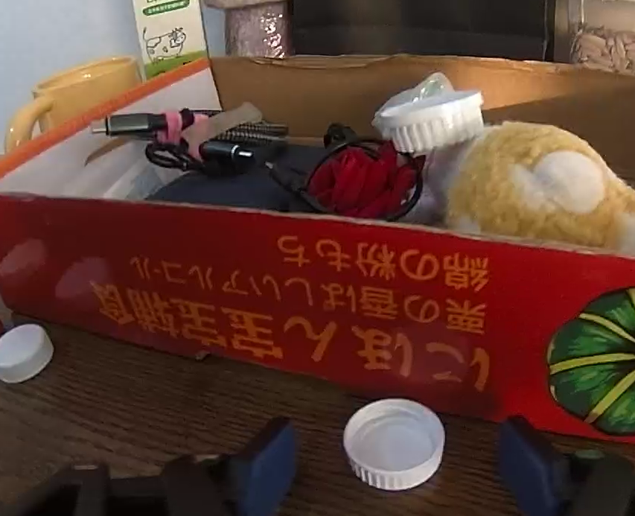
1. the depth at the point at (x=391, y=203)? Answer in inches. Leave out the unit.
8.3
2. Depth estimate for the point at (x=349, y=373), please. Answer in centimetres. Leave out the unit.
17.7
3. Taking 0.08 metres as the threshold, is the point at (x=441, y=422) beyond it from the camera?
Yep.
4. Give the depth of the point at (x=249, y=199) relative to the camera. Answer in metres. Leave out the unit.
0.227
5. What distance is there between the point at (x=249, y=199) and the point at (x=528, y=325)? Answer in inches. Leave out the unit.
5.0
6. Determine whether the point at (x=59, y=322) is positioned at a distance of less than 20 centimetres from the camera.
Nope.
